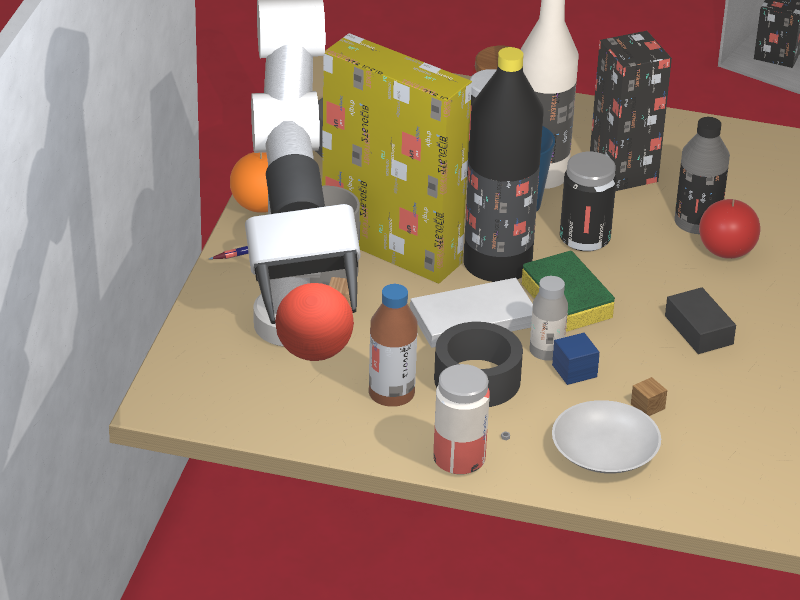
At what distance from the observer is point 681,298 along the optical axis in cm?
311.0

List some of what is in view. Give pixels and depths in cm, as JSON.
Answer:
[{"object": "bottle", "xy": [548, 317], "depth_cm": 301.9}, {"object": "box", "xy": [398, 152], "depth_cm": 309.7}]

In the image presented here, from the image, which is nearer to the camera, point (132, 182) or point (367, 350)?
point (367, 350)

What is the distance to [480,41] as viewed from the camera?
5043 millimetres

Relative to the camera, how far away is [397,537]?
3897 millimetres

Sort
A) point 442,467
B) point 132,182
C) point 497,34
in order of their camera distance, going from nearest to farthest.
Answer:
1. point 442,467
2. point 132,182
3. point 497,34

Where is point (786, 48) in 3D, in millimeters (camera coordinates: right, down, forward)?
(760, -494, 4964)

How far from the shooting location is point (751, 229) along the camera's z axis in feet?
10.476

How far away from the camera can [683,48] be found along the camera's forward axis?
504.2 cm

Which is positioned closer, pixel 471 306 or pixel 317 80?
pixel 471 306

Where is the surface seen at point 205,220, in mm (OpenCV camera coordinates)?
(-350, -143, 4539)

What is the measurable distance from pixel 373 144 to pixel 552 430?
17.54 inches

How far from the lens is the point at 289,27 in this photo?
277.2 centimetres

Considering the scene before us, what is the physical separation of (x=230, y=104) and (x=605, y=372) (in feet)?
6.361

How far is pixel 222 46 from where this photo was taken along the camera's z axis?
16.410 ft

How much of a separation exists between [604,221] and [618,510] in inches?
19.37

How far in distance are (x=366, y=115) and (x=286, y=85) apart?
32.8 centimetres

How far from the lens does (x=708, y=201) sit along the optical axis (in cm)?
324.2
